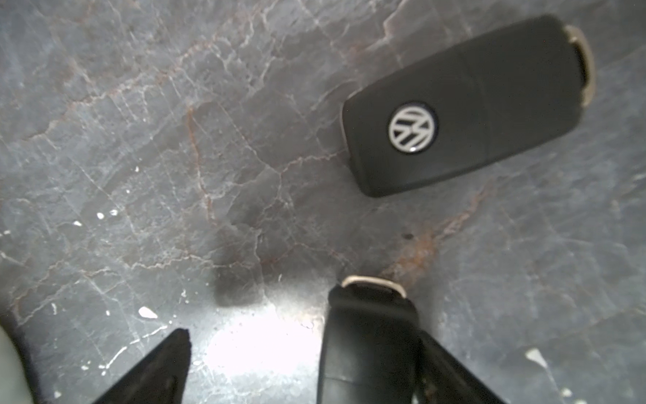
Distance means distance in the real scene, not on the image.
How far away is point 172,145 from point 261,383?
0.105 m

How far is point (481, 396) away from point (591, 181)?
7.4 cm

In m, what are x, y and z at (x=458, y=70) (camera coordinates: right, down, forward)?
(0.037, -0.034, 0.072)

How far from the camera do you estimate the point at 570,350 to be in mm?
98

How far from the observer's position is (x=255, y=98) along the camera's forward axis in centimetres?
9.0

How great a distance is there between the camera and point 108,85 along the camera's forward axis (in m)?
0.093

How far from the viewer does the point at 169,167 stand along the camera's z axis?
97 millimetres

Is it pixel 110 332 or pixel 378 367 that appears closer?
pixel 378 367

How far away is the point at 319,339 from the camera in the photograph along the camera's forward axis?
0.104m

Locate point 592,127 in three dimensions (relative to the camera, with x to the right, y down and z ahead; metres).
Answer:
(0.085, -0.022, 0.086)

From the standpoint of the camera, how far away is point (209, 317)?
10.6 cm

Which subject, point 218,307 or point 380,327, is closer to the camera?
point 380,327

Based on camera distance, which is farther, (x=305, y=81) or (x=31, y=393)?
(x=31, y=393)

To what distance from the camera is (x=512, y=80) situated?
72 mm

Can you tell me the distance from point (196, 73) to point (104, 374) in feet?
0.475

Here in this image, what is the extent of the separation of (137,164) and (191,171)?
2.5 centimetres

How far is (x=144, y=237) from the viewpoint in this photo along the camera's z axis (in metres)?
0.102
